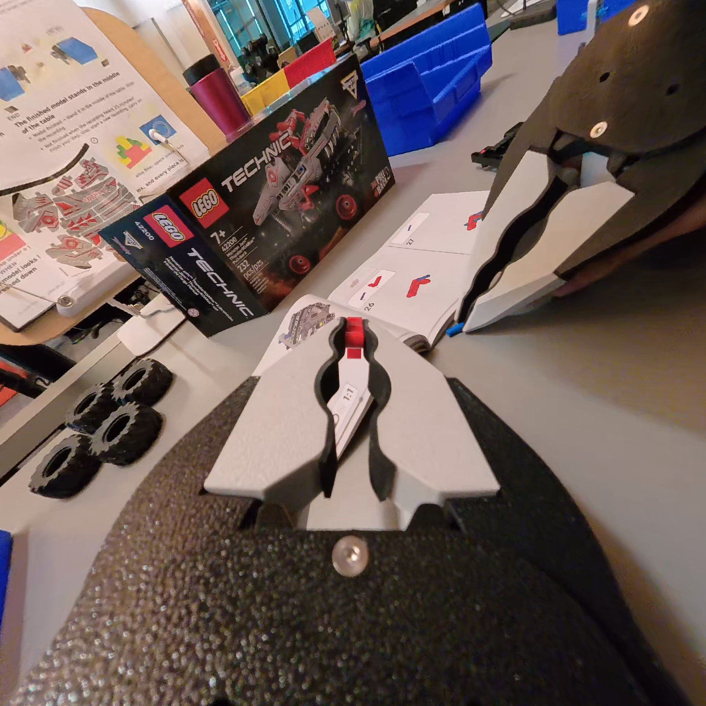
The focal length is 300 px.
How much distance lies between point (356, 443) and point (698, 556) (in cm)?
14.6

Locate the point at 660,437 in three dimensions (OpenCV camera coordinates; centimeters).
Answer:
(13.3, 3.7, 12.8)

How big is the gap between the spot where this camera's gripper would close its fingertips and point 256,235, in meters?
0.202

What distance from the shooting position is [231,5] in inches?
193.59

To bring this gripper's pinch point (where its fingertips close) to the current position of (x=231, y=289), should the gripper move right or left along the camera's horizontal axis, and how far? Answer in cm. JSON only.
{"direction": "left", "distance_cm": 12.6}

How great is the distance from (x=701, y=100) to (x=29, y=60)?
1.765 feet

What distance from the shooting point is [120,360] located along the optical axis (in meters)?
0.422

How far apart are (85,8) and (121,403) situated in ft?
1.417

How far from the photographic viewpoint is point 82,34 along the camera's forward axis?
1.051ft

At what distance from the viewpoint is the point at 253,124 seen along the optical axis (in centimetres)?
28.1

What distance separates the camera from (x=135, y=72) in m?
0.339

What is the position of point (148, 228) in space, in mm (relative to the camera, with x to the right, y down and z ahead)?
(-180, -110, 260)

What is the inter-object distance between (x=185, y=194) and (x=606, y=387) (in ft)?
1.052

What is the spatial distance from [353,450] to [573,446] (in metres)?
0.114

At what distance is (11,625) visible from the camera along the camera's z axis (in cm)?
20.8

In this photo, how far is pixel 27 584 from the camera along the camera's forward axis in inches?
8.91

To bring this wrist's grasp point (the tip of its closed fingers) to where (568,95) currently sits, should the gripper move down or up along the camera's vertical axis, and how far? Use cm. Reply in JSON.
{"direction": "up", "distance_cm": 11.0}

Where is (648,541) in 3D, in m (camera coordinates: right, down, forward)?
(0.111, 0.070, 0.111)

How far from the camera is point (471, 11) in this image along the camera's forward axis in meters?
0.448

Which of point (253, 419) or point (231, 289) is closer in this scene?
point (253, 419)

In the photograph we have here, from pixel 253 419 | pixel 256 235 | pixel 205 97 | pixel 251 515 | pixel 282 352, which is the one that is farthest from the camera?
pixel 205 97

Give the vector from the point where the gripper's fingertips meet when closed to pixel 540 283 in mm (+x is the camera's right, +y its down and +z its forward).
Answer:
(99, -22, 3)

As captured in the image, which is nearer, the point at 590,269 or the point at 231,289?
the point at 590,269

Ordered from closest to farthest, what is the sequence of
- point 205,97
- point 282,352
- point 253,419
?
point 253,419 → point 282,352 → point 205,97

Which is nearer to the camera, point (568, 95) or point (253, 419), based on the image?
point (253, 419)

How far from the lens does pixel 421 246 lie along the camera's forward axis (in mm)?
290

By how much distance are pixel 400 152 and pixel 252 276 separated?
1.146 ft
